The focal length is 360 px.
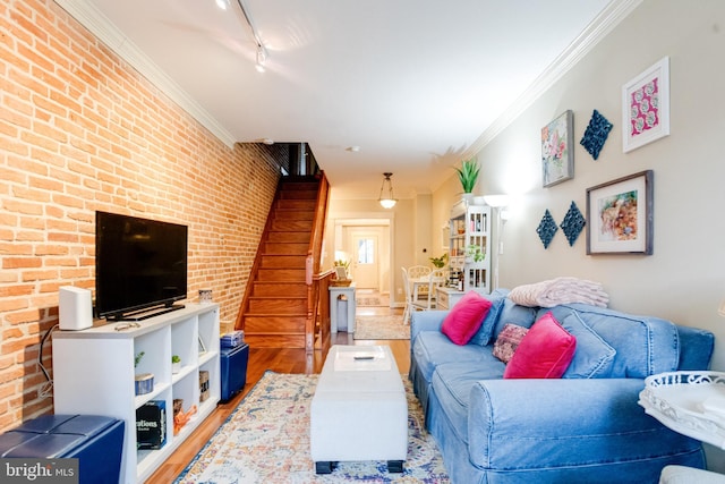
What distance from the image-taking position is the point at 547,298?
89.6 inches

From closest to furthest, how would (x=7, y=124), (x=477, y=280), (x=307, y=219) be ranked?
1. (x=7, y=124)
2. (x=477, y=280)
3. (x=307, y=219)

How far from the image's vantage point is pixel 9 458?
1340mm

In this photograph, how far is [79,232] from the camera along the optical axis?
212 cm

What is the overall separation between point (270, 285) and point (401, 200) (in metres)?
4.15

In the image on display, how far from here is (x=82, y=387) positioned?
1782mm

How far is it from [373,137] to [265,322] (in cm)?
270

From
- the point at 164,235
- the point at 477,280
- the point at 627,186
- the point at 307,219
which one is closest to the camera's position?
the point at 627,186

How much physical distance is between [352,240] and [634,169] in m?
10.9

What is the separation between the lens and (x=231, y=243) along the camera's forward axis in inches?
180

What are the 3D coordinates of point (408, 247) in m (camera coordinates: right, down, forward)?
(1.06, 0.13, 8.31)

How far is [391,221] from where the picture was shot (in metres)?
8.23

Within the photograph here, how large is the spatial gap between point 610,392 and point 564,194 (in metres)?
1.60

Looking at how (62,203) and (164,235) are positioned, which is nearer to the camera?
(62,203)

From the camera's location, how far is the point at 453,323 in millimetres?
2922

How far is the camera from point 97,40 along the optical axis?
7.35ft

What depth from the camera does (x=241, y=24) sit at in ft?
7.06

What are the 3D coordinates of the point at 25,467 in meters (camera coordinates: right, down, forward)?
(-1.26, 0.85, 1.35)

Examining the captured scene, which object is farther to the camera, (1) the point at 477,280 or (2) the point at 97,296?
(1) the point at 477,280

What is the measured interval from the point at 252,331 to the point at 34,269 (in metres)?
3.02

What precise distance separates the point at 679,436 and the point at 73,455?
2441mm

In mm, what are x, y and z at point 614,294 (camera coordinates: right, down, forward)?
(1467, 303, 2092)

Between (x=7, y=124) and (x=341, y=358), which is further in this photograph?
(x=341, y=358)
